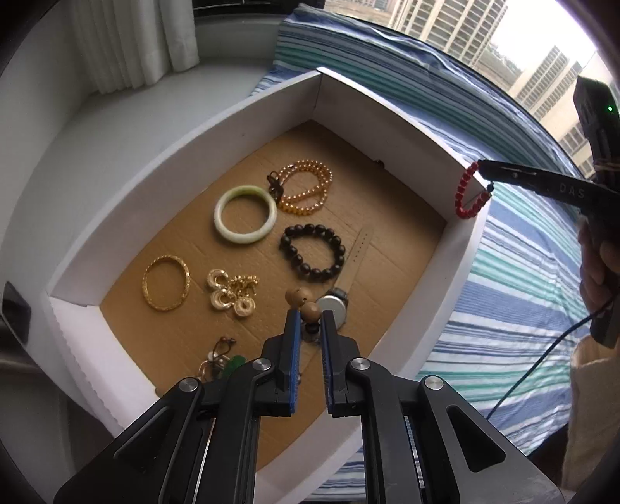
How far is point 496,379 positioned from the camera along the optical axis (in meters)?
0.256

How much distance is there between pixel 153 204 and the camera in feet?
0.723

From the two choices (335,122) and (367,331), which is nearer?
(367,331)

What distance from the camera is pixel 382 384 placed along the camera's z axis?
7.2 centimetres

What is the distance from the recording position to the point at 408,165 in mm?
306

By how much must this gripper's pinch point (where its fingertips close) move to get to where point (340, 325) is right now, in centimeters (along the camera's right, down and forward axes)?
(3.5, 4.0, 11.7)

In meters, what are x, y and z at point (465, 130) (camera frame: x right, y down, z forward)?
(0.398, -0.317, 0.444)

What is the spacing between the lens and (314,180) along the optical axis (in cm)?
31.5

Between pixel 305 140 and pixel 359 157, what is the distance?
0.087m

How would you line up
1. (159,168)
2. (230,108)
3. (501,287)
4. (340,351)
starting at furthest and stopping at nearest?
(501,287) → (230,108) → (159,168) → (340,351)

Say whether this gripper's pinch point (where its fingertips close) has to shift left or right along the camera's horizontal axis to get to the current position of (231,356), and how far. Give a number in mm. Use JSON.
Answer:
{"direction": "left", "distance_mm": 81}

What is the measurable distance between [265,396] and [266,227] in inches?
8.48

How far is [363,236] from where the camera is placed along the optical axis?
292 mm

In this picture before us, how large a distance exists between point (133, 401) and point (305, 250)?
0.253 m

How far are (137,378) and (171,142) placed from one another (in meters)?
0.354

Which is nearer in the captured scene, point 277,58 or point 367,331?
point 367,331

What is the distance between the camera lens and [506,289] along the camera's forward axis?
311 millimetres

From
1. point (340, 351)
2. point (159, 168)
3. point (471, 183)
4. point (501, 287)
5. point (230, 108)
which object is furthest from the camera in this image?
point (501, 287)

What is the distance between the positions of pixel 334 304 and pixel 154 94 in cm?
57.2

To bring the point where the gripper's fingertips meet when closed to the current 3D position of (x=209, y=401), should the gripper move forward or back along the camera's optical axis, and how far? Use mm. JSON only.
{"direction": "back", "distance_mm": 63}

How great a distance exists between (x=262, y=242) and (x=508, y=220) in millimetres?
488

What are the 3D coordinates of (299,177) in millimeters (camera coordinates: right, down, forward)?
(-11, -107, 313)

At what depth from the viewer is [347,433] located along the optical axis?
143mm

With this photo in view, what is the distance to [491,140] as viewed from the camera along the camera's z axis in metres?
0.443

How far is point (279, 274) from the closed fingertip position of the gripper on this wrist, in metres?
0.140

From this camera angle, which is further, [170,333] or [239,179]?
[239,179]

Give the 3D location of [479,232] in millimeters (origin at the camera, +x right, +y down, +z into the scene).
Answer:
(190, -27, 214)
